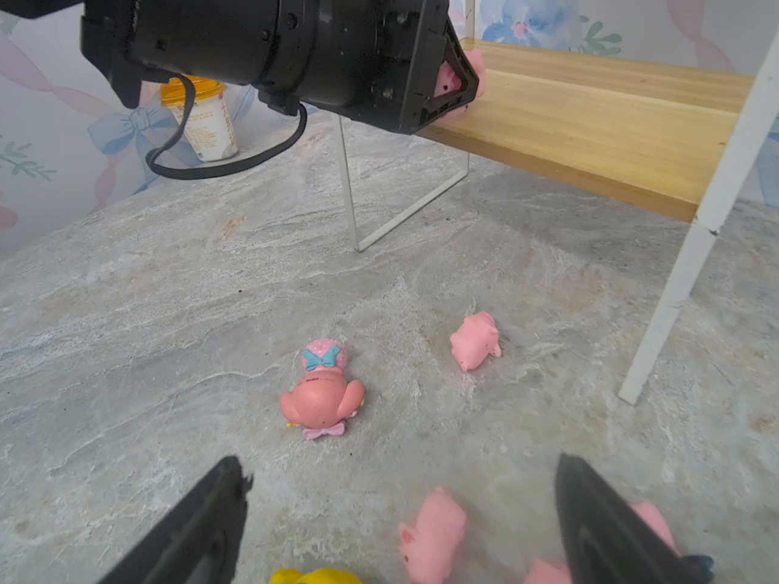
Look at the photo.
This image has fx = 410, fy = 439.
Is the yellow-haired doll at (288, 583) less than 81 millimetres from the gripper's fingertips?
No.
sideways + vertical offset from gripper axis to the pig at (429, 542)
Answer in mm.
Shift 11 millimetres to the right and 140 millimetres down.
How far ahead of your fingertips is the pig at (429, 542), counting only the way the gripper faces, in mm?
About 65 millimetres along the axis.
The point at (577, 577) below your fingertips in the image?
Yes.
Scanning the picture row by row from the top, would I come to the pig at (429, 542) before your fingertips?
No.
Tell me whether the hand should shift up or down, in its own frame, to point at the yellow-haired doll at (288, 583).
Go down.
